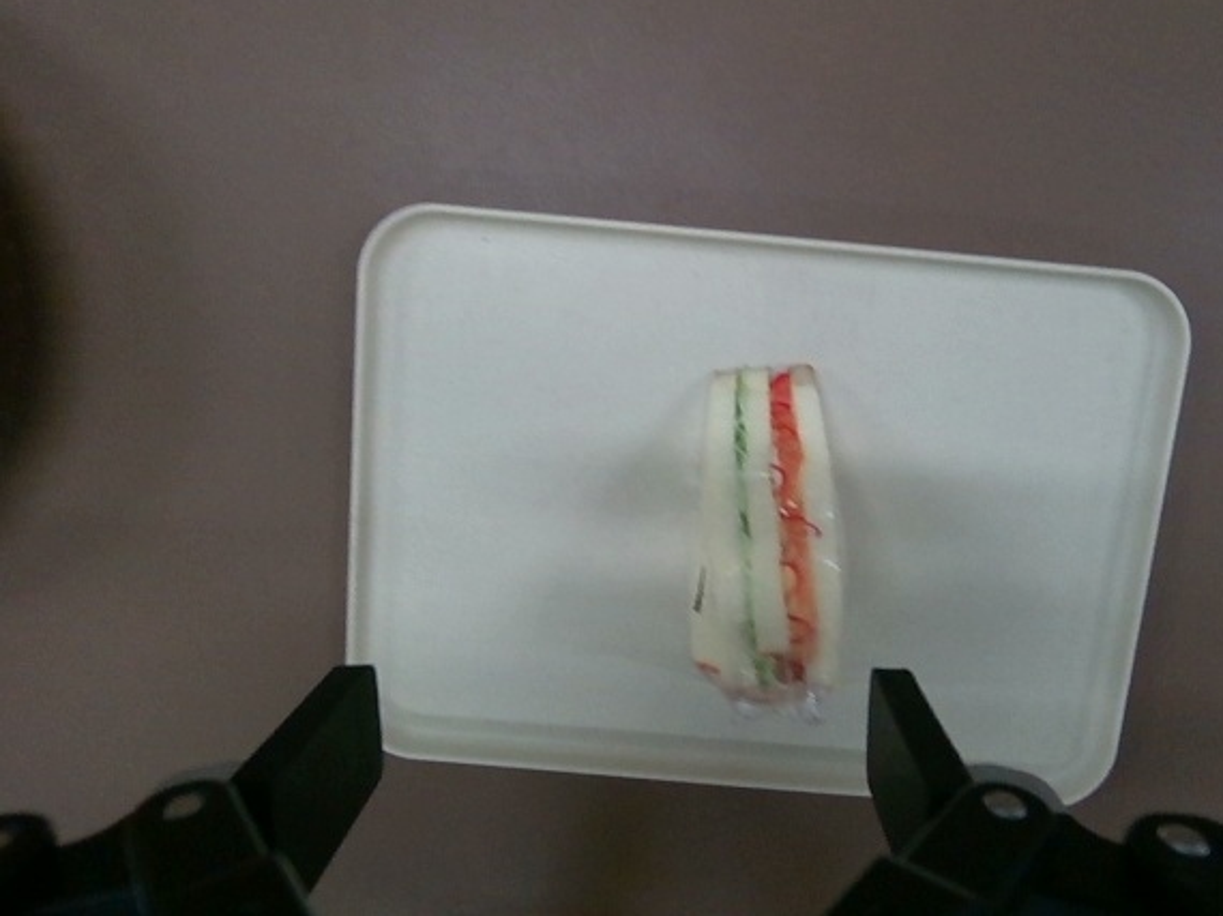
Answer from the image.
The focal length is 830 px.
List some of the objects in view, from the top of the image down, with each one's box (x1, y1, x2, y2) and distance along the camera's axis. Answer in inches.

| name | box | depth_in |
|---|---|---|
| white tray | [348, 206, 1189, 800] | 15.4 |
| wrapped sandwich | [691, 365, 843, 719] | 12.3 |

